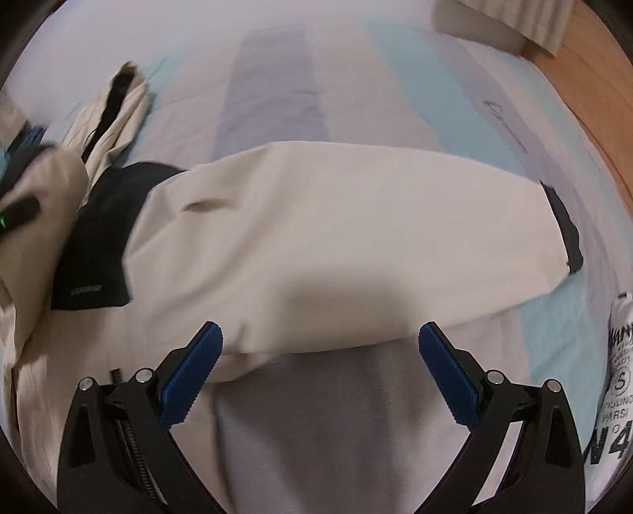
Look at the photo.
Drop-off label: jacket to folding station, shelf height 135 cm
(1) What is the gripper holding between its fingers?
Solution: The gripper doesn't appear to be holding anything, as its fingers are open and apart.
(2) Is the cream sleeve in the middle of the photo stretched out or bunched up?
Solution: Stretched out
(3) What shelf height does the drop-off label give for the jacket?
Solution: The label gives a shelf height of 135 cm.
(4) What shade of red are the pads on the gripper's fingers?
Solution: They aren't red; they're blue.
(5) Is it the spot at [434, 72] or the spot at [354, 293] that's farther from the camera? Reply in plain English.
Solution: It's the spot at [434, 72].
